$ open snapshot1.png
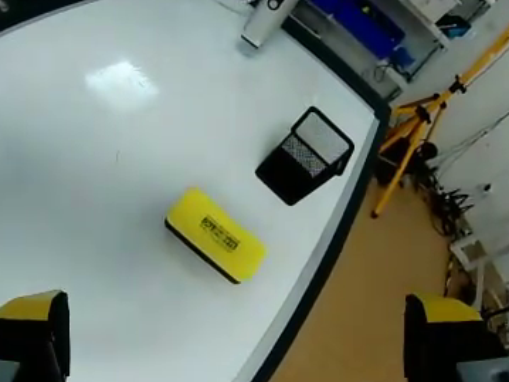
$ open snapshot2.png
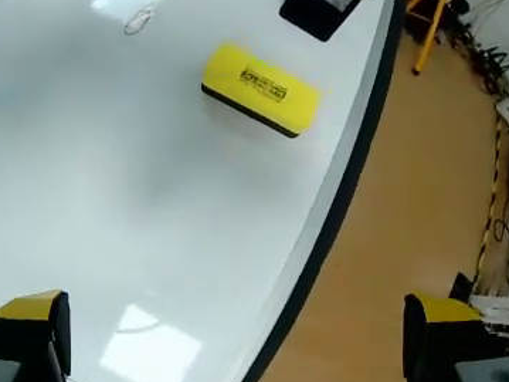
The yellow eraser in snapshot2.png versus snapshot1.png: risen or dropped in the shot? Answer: Risen
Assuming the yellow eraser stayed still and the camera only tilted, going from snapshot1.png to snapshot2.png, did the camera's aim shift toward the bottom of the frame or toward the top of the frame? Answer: Toward the bottom of the frame
